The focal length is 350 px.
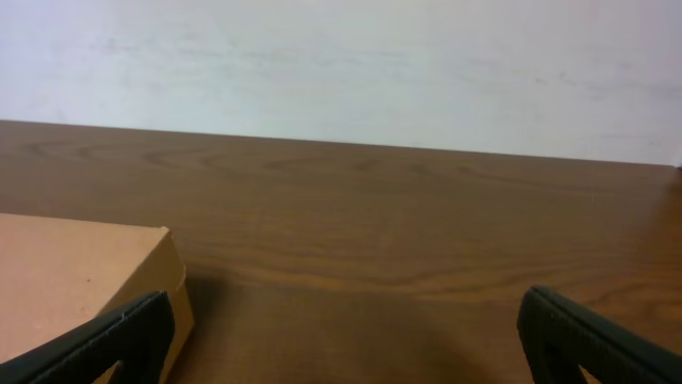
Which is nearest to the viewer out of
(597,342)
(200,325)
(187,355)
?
(597,342)

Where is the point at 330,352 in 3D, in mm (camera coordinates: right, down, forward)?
(-5, 126, 268)

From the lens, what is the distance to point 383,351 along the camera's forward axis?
27.1cm

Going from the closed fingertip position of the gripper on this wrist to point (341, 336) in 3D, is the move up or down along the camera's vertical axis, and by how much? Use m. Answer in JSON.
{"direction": "down", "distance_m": 0.084}

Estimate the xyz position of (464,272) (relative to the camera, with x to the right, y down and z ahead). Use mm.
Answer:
(128, 83, 351)

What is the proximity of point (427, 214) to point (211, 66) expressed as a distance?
1.324 ft

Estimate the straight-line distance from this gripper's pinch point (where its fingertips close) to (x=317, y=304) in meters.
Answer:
0.22

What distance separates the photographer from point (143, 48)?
0.54m

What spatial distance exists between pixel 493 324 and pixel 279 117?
1.440 ft

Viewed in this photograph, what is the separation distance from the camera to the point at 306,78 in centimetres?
54.6

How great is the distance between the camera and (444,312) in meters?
0.31

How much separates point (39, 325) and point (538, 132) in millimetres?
662

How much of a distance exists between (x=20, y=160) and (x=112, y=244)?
0.44 metres

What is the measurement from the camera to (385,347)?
0.28 metres

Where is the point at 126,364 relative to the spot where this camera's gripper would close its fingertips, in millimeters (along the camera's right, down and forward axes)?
(-50, 6, -13)

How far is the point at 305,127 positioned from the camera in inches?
23.19

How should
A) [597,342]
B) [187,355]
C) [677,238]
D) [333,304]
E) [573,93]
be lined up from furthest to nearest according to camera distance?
[573,93] → [677,238] → [333,304] → [187,355] → [597,342]

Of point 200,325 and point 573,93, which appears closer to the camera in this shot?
point 200,325

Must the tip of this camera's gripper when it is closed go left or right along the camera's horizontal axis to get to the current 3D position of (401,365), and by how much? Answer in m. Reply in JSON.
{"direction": "right", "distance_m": 0.048}

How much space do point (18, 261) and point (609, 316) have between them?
45.1 centimetres

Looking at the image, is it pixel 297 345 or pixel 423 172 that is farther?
pixel 423 172

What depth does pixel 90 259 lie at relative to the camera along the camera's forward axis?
20.0 centimetres

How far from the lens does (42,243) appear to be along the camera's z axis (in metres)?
0.21

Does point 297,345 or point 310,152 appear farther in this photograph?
point 310,152

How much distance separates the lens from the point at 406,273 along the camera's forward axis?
34.5 cm

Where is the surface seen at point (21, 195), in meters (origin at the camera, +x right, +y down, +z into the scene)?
(-0.393, 0.006, 0.426)

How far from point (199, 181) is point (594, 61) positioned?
2.010 feet
